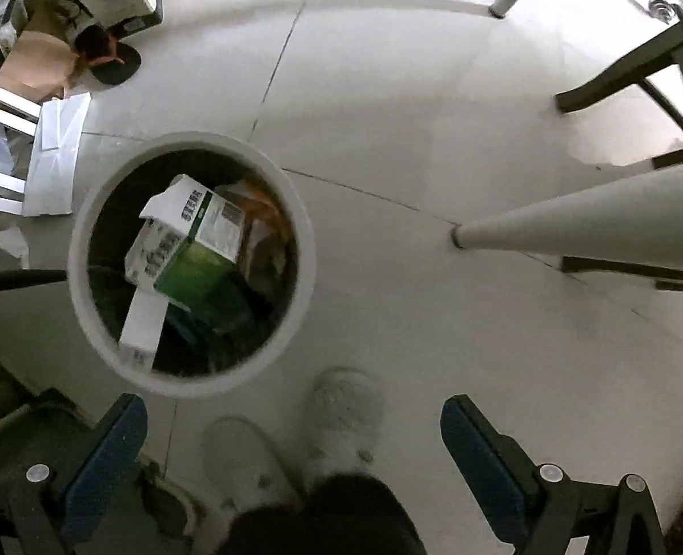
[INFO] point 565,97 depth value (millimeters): 562
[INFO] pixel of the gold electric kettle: Not in frame
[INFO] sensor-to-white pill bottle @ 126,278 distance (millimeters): No white pill bottle visible
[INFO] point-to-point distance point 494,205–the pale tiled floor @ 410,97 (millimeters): 238
